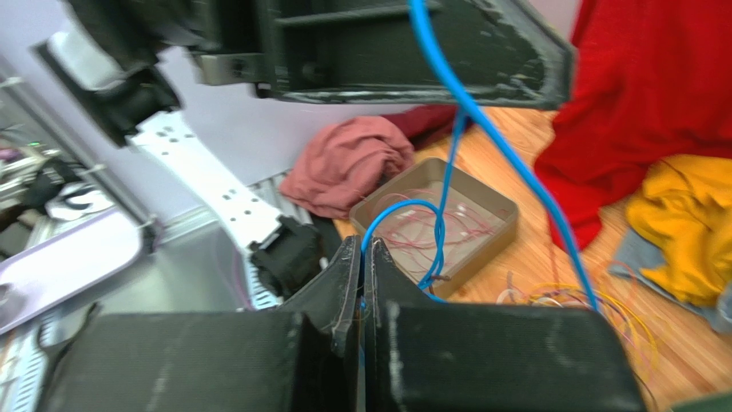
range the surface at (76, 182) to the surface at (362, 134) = 27.1 in
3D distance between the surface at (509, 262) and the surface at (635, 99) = 9.9 in
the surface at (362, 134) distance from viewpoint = 25.9 in
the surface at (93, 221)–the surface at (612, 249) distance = 37.6 in
